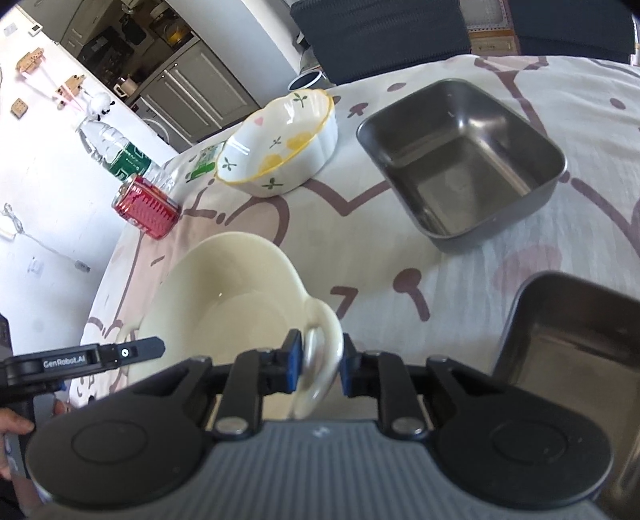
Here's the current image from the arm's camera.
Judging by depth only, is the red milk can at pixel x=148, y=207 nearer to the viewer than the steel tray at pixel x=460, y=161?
No.

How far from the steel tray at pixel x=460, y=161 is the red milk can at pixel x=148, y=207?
~38cm.

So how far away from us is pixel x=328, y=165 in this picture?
~28cm.

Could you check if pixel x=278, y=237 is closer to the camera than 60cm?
Yes.

